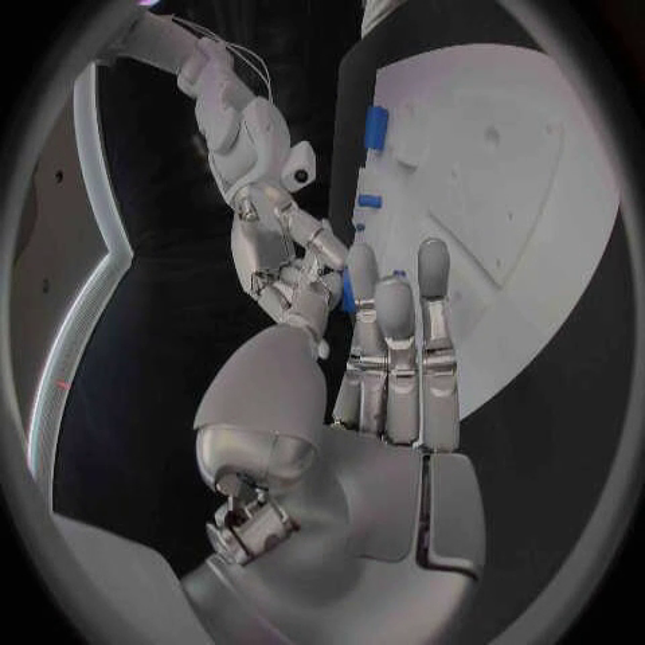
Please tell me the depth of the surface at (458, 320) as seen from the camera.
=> 0.147 metres or so.
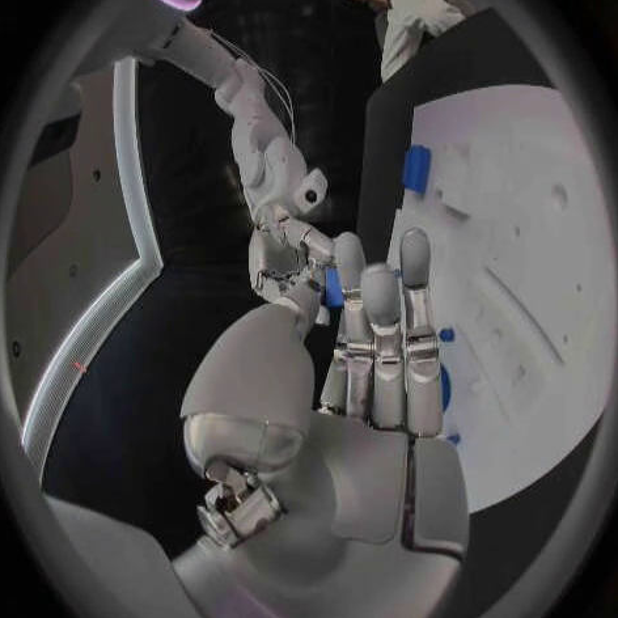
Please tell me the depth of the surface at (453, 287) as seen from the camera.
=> 0.181 metres or so.
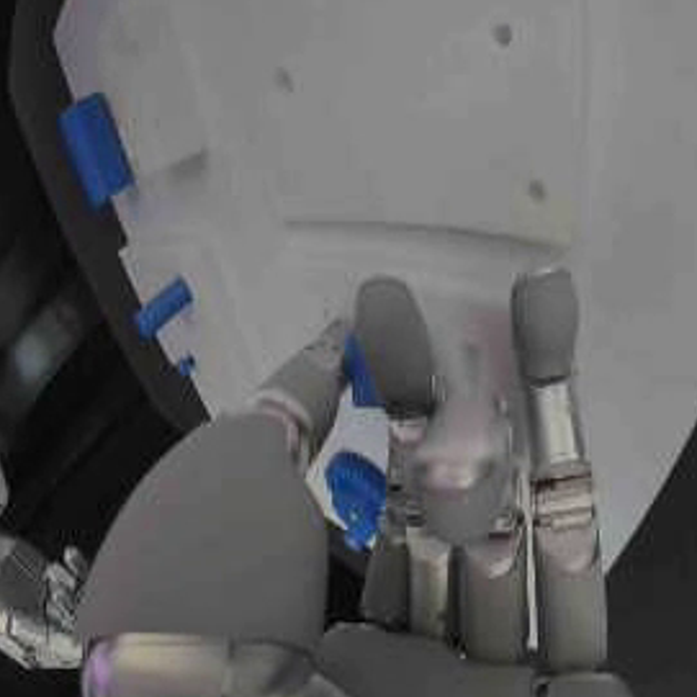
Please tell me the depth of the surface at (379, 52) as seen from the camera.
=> 0.084 metres or so.
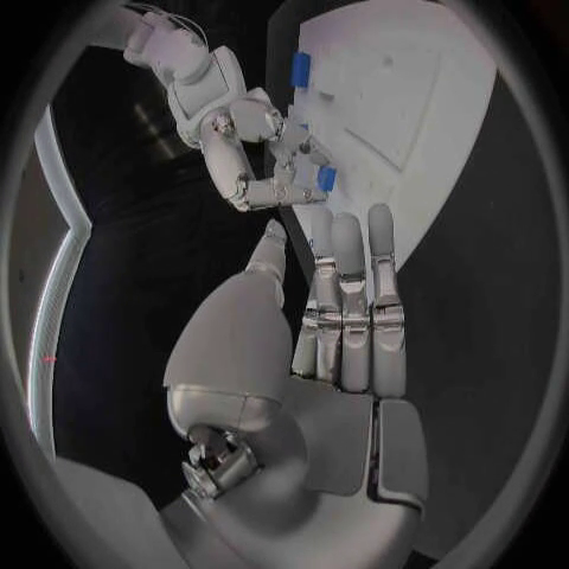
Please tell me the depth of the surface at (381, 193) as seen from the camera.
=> 0.155 metres or so.
